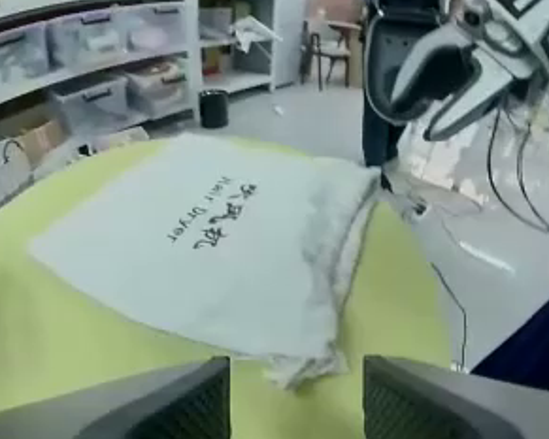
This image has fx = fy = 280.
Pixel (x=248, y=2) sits two hundred thirty-five centimetres from the camera.
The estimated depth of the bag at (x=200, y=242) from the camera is twenty-five centimetres.
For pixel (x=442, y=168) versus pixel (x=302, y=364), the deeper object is pixel (x=442, y=168).
